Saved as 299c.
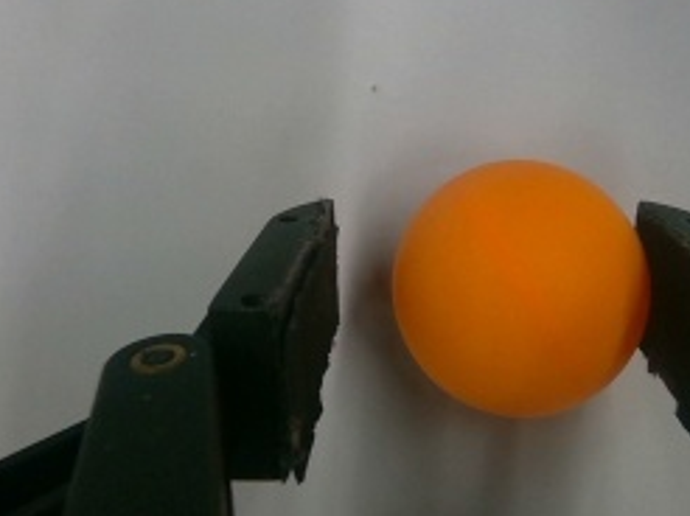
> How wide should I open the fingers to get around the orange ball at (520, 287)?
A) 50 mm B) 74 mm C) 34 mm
C)
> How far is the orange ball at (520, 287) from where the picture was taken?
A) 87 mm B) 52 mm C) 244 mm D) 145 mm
A)
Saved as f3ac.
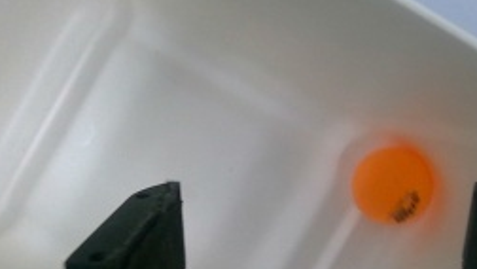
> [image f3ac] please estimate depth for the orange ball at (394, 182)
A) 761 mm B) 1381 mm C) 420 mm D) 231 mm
D)
